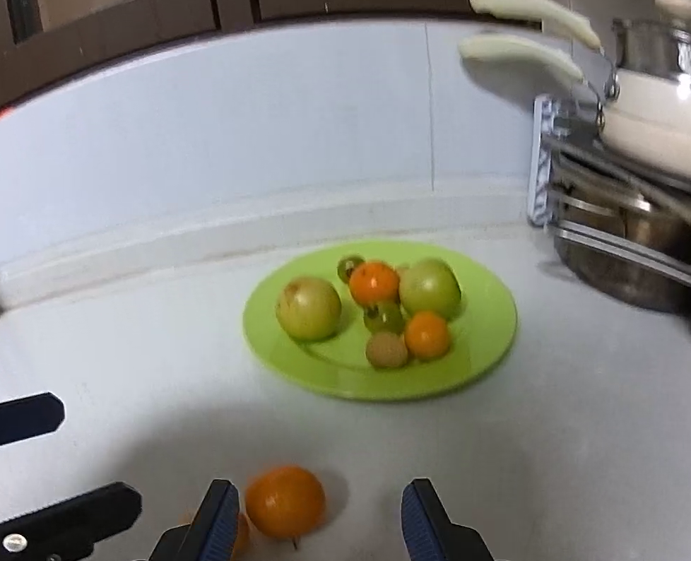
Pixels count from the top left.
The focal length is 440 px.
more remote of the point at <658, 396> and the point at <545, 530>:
the point at <658, 396>
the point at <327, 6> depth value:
44 cm
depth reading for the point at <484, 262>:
44 cm
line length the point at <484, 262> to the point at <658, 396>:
22 cm
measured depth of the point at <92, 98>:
39 cm
